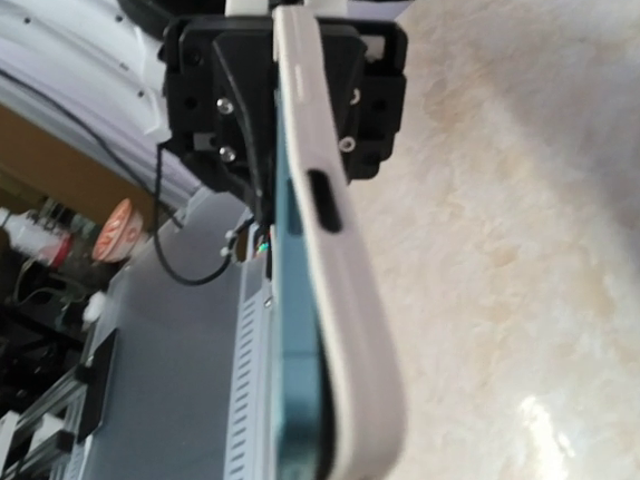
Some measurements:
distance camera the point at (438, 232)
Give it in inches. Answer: Approximately 15.3 in
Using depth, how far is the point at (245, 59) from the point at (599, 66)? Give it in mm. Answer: Approximately 262 mm
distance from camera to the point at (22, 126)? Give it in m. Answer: Approximately 1.508 m
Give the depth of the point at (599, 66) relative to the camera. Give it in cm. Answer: Approximately 34.3 cm
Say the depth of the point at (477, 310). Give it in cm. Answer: Approximately 32.8 cm
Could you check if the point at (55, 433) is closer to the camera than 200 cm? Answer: Yes
